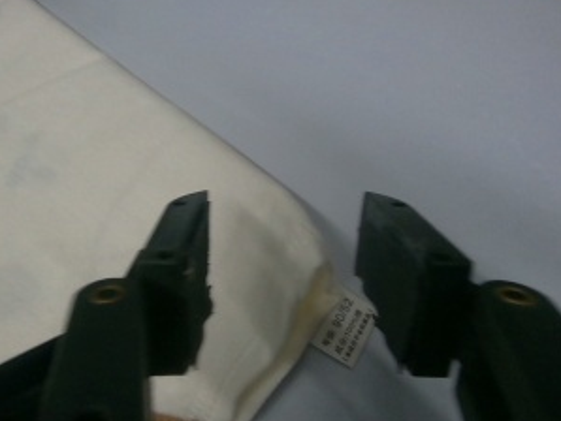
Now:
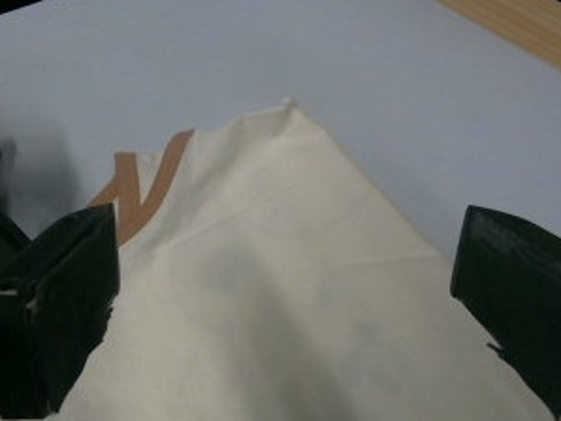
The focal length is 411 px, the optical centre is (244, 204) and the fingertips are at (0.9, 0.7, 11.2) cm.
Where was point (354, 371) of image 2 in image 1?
[19, 175]
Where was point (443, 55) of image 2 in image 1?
out of view
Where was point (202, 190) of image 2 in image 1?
out of view
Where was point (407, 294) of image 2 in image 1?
[72, 97]
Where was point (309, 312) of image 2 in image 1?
out of view
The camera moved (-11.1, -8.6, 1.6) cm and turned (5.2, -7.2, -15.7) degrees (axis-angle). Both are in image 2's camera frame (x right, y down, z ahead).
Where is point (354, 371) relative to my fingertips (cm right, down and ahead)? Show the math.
Same point in image 1: (19, 175)
Lens distortion: small
Corrected for the turn = (19, 175) rotated by (-5.2, 7.2, 15.7) degrees = (93, 163)
Shift in x = 93 - 354 = -261 px
Pixels from centre = 93 - 244 = -151 px
Depth = (focal length × move right - pixels from centre × move ahead) / shift = (411 × (-11.1) - (-151) × 1.6) / (-261) = (-4562.1 - (-241.6)) / (-261) = -4320.5 / (-261) = 16.6 cm
Right of the camera = (x - centre x) × depth / focal length = (354 - 244) × 16.6 / 411 = 4.4 cm
Down from the camera = (y - centre y) × depth / focal length = (371 - 204) × 16.6 / 411 = 6.7 cm
From the fingertips = (right, down, depth) - fingertips = (4.4, 6.7, 16.6) - (0.9, 0.7, 11.2) = (3.5, 6.0, 5.4) cm
Is that point where the fingertips would close? no
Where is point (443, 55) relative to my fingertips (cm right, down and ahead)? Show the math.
Same point in image 1: out of view, so can't triangulate
Depth ≈ 26.9 cm
Right of the camera ≈ 13.2 cm
Down from the camera ≈ -9.9 cm
From the fingertips = (right, down, depth) - fingertips = (13.2, -9.9, 26.9) - (0.9, 0.7, 11.2) = (12.3, -10.6, 15.7) cm
Is that point where the fingertips would close? no
